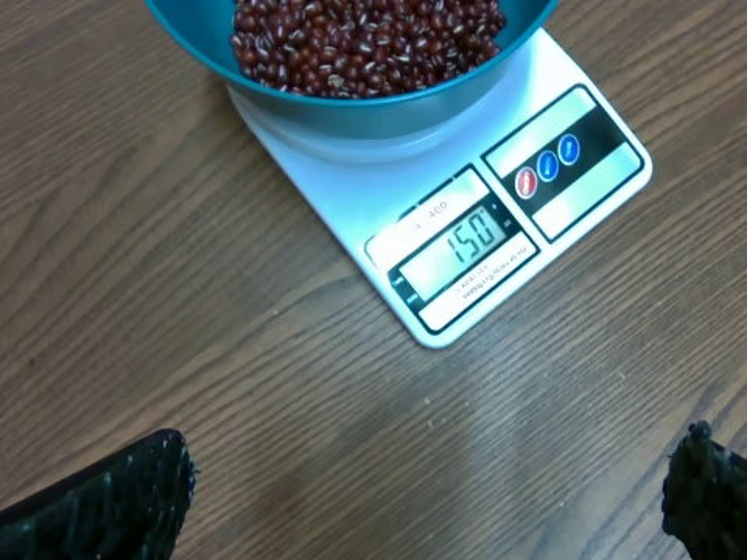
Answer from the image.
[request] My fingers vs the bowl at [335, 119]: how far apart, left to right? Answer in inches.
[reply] 1.5 in to the left
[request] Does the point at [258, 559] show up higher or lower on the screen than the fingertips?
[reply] lower
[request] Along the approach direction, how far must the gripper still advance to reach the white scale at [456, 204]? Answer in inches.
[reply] 6.6 in
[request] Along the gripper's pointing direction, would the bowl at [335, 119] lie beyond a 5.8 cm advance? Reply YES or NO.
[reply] YES
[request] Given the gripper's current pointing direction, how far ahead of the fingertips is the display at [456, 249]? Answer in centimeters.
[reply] 15.5 cm
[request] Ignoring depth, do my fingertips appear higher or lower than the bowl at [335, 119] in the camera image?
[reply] lower
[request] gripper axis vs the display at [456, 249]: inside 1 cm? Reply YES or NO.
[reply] NO
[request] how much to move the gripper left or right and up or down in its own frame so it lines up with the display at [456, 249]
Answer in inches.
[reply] 0.3 in to the right, 0.8 in down
